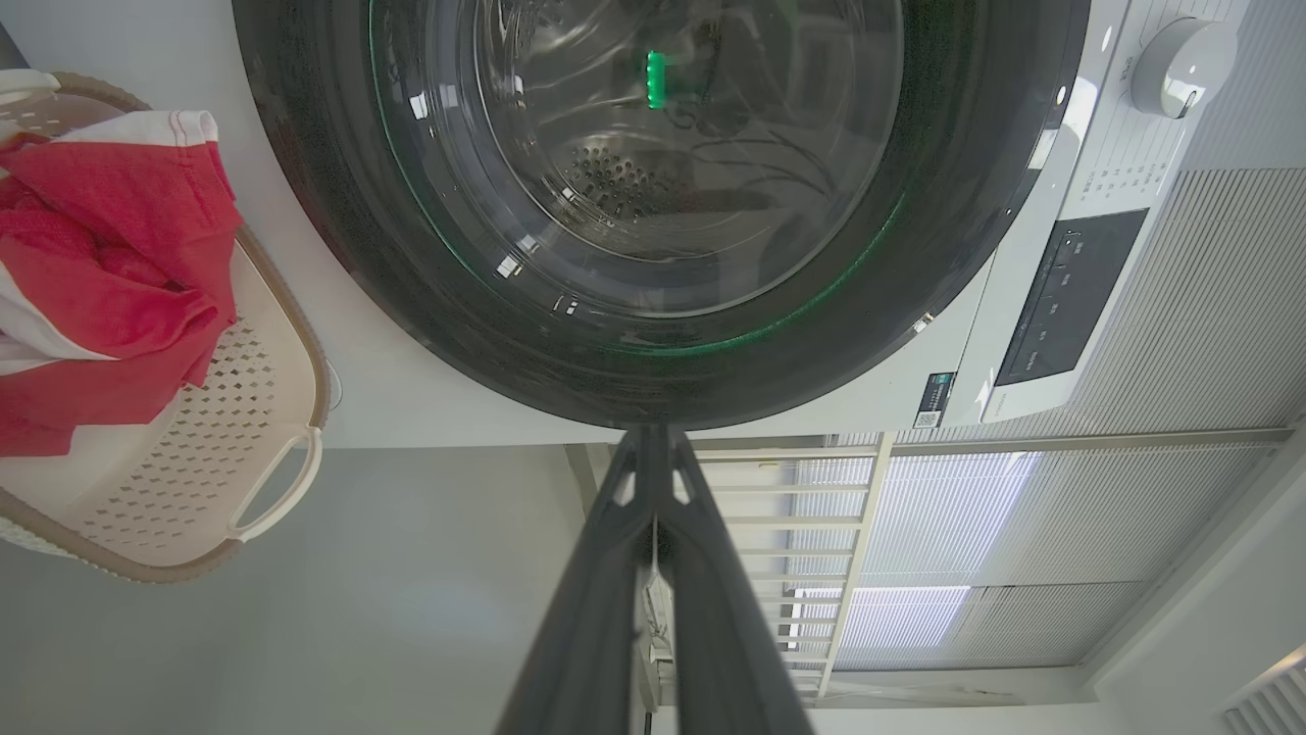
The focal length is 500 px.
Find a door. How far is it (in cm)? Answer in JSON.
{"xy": [969, 205], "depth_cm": 28.9}
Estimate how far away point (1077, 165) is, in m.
0.322
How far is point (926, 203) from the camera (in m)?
0.302
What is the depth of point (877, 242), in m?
0.326
